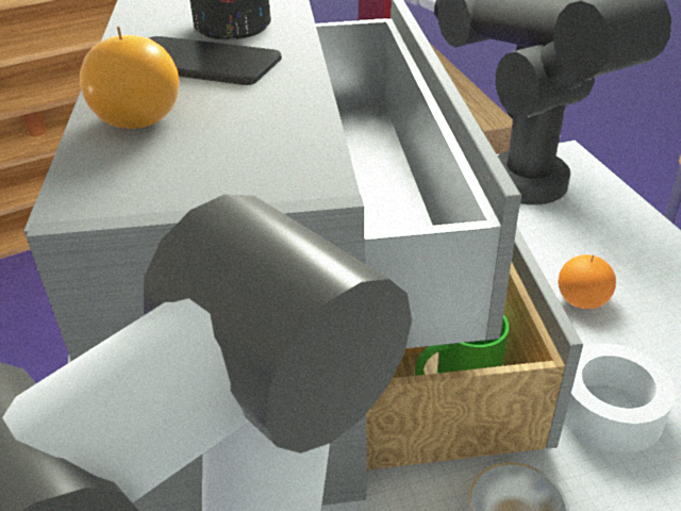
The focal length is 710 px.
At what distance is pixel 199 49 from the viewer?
0.710 m

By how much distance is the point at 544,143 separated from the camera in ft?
3.509

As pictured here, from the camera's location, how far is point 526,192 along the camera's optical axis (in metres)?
1.094

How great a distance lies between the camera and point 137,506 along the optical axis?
66.3 cm

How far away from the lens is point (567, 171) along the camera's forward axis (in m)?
1.120

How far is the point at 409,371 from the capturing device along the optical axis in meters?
0.813

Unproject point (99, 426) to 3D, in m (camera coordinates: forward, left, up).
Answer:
(0.285, 0.097, -0.069)

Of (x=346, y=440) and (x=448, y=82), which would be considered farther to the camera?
(x=448, y=82)

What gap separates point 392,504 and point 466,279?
26.2 cm

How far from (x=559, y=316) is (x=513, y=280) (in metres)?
0.096

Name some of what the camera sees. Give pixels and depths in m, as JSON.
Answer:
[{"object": "phone", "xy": [218, 60], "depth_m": 0.686}]

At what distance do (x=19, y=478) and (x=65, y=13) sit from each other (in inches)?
88.57

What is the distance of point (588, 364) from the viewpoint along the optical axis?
78.3 cm

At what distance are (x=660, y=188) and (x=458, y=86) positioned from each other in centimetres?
81.7

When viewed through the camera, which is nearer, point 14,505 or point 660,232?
point 14,505

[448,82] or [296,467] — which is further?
[448,82]

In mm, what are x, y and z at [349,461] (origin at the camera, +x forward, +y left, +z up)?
(661, -8, -193)

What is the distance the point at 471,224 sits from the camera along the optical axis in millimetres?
548
